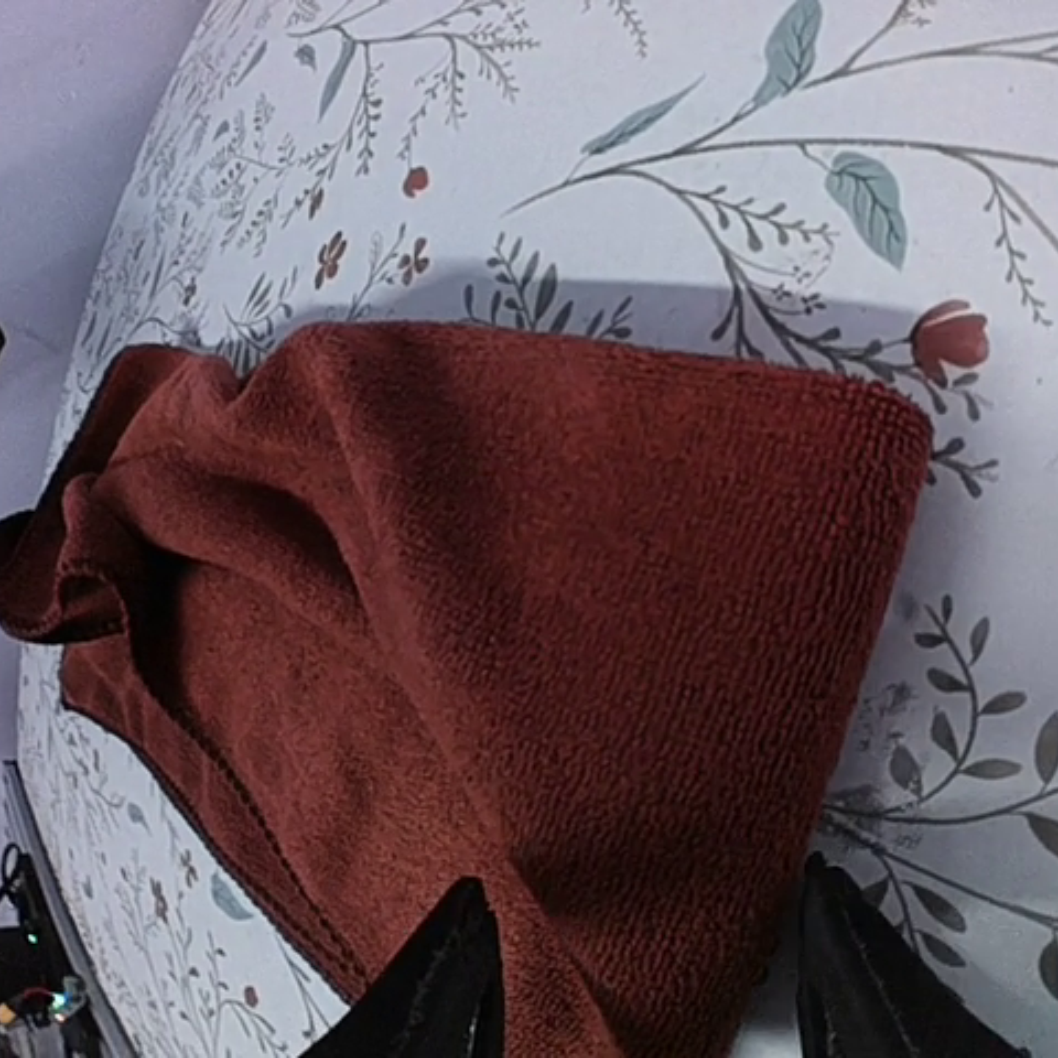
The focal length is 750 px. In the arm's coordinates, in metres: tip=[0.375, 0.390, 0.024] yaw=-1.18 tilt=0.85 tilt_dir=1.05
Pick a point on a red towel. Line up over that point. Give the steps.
Red towel: pixel (439, 605)
Where the gripper would land: (650, 908)
Gap right in the image ≈ -0.023 m
Gap up in the image ≈ 0.043 m
Image right, in the arm's axes = (cos(yaw), sin(yaw)) = (cos(-1.18), sin(-1.18)) = (0.381, -0.925)
Image up, in the arm's axes = (-sin(yaw), cos(yaw)) = (0.925, 0.381)
Move = gap right * image right + gap up * image up = -0.023 * (0.381, -0.925) + 0.043 * (0.925, 0.381) = (0.031, 0.038) m
New position = tip + move = (0.375, 0.390) + (0.031, 0.038) = (0.406, 0.428) m
Distance to move = sqrt(0.031^2 + 0.038^2) = 0.049 m
Lined up before the move (within 0.02 m)? 0.049 >= 0.02, so no
